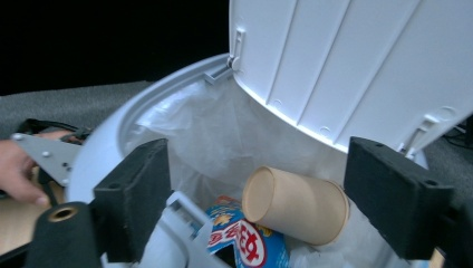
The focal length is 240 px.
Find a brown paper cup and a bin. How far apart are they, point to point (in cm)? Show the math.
Brown paper cup: pixel (295, 203), depth ≈ 21.1 cm
Bin: pixel (340, 69), depth ≈ 16.2 cm
Gap in the image plane ≈ 10.5 cm
Depth gap = 21.1 - 16.2 = 4.9 cm
Distance = sqrt(gap in the image plane^2 + depth gap^2) = sqrt(10.5^2 + 4.9^2) = 11.6 cm
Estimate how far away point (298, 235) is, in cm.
21.5
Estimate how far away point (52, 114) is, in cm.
129.9
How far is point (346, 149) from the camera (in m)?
0.181
